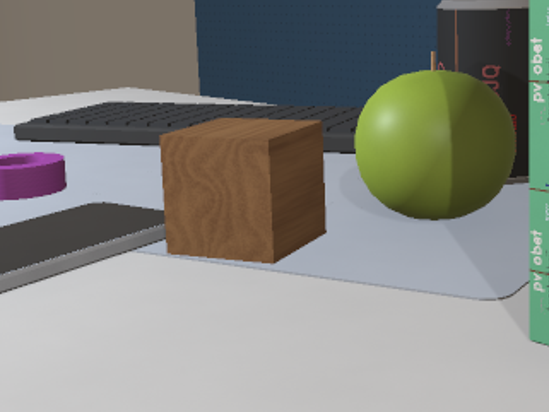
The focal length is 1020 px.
Q1. Which one is farther, camera-wise: the phone located at (4, 257) or the point at (106, 111)?
a. the phone located at (4, 257) b. the point at (106, 111)
A1. b. the point at (106, 111)

Q2. Find the distance between the point at (503, 52) and the camera.
a. 0.581 m b. 0.906 m c. 0.373 m
A2. a. 0.581 m

Q3. Would you say the point at (117, 94) or the point at (452, 276) is farther from the camera?
a. the point at (117, 94) b. the point at (452, 276)
A3. a. the point at (117, 94)

Q4. Please tell me the depth of the point at (300, 149) as seen from the camera.
a. 0.245 m b. 1.864 m c. 0.481 m d. 0.947 m
A4. c. 0.481 m

